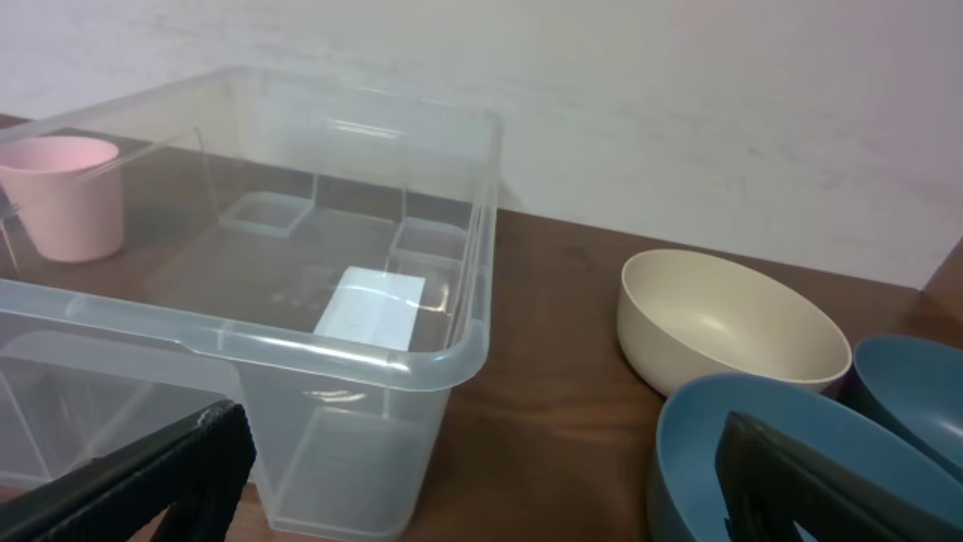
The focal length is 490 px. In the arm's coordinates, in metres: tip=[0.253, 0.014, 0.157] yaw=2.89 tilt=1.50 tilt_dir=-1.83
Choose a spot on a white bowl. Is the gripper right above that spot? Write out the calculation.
White bowl: at (713, 321)
Going straight down, the gripper lands: below the image
Offset right in the image ≈ 0.236 m
Offset up in the image ≈ 0.305 m
Image right, in the arm's axes = (cos(yaw), sin(yaw)) = (cos(2.89), sin(2.89)) = (-0.969, 0.249)
Image up, in the arm's axes = (-sin(yaw), cos(yaw)) = (-0.249, -0.969)
Move = offset right × image right + offset up × image up = 0.236 × (-0.969, 0.249) + 0.305 × (-0.249, -0.969) = (-0.305, -0.237) m
Goal = tip + move = (0.253, 0.014) + (-0.305, -0.237) = (-0.052, -0.223) m
Distance to move = √((-0.305)² + (-0.237)²) = 0.386 m
Lined up (within 0.02 m)? 0.386 ≥ 0.02, so no
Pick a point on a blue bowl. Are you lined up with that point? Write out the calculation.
Blue bowl: at (814, 420)
Going straight down, the gripper lands: below the image
Offset right in the image ≈ 0.217 m
Offset up in the image ≈ 0.146 m
Image right, in the arm's axes = (cos(yaw), sin(yaw)) = (cos(2.89), sin(2.89)) = (-0.969, 0.249)
Image up, in the arm's axes = (-sin(yaw), cos(yaw)) = (-0.249, -0.969)
Move = offset right × image right + offset up × image up = 0.217 × (-0.969, 0.249) + 0.146 × (-0.249, -0.969) = (-0.247, -0.087) m
Goal = tip + move = (0.253, 0.014) + (-0.247, -0.087) = (0.006, -0.073) m
Distance to move = √((-0.247)² + (-0.087)²) = 0.262 m
Lined up (within 0.02 m)? 0.262 ≥ 0.02, so no
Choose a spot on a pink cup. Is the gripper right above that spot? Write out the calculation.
Pink cup: at (71, 211)
Going straight down, the gripper lands: below the image
Offset right in the image ≈ -0.237 m
Offset up in the image ≈ 0.200 m
Image right, in the arm's axes = (cos(yaw), sin(yaw)) = (cos(2.89), sin(2.89)) = (-0.969, 0.249)
Image up, in the arm's axes = (-sin(yaw), cos(yaw)) = (-0.249, -0.969)
Move = offset right × image right + offset up × image up = -0.237 × (-0.969, 0.249) + 0.200 × (-0.249, -0.969) = (0.180, -0.253) m
Goal = tip + move = (0.253, 0.014) + (0.180, -0.253) = (0.433, -0.239) m
Distance to move = √(0.180² + (-0.253)²) = 0.310 m
Lined up (within 0.02 m)? 0.310 ≥ 0.02, so no
